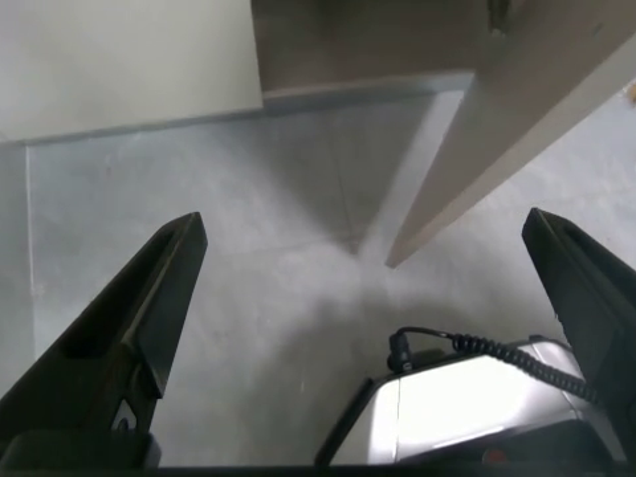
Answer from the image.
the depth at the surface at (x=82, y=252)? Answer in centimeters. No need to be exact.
75 centimeters
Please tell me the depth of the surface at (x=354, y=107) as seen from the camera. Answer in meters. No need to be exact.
0.85 meters
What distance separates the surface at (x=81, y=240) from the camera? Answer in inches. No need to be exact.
30 inches
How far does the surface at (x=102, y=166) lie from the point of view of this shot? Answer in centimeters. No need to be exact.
79 centimeters
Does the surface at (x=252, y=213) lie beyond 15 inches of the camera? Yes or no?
Yes
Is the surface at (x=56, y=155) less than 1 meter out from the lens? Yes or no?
Yes
